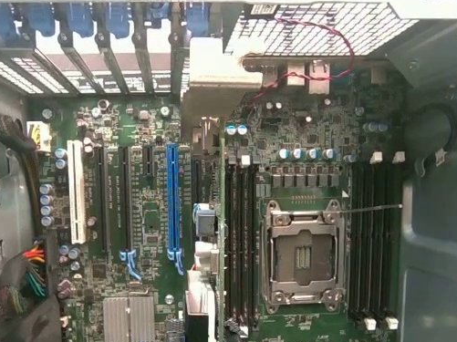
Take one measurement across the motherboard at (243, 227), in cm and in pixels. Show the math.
Actual size ≈ 31.5 cm
Edge pixels: (45, 227), (399, 227)
Size in the image = 399 - 45 = 354 px
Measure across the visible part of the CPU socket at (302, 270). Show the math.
Actual size ≈ 8.2 cm
Edge pixels: (302, 212), (303, 303)
Size in the image = √((303 - 302)² + (303 - 212)²) = 91 px
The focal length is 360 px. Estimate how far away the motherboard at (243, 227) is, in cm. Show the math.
Depth = focal length · actual size / size in the image = 360 · 31.5 / 354 = 32.0 cm
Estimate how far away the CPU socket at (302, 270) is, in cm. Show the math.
Depth = focal length · actual size / size in the image = 360 · 8.2 / 91 = 32.4 cm
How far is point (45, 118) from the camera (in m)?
0.303
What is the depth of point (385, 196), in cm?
31.9
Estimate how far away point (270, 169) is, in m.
0.314
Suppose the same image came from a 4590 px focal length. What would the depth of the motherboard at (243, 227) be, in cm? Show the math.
Depth = focal length · actual size / size in the image = 4590 · 31.5 / 354 = 408.4 cm
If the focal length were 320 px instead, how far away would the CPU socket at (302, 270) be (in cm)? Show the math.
Depth = focal length · actual size / size in the image = 320 · 8.2 / 91 = 28.8 cm
